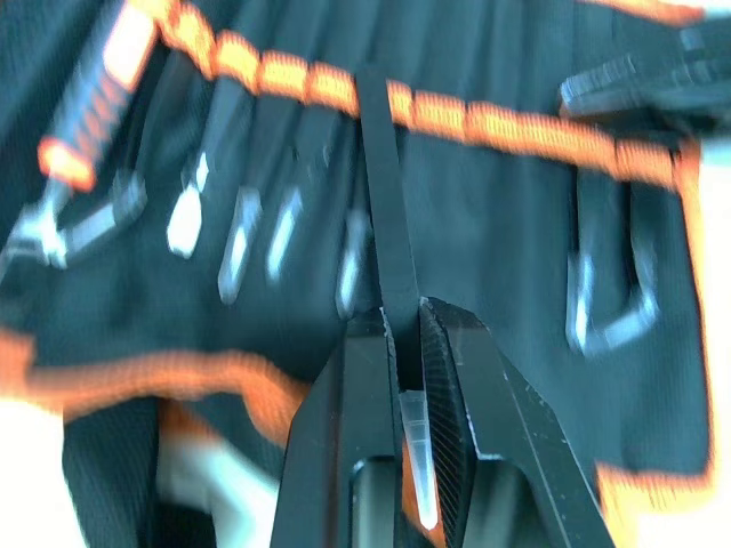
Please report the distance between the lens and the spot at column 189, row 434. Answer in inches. About 4.1 in
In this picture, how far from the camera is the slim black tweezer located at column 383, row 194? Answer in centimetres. About 12.0 cm
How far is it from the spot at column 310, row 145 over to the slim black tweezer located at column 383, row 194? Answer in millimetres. About 27 mm
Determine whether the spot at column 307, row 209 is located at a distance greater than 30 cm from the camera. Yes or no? No
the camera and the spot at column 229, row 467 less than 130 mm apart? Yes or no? Yes
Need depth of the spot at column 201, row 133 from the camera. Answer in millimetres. About 125 mm
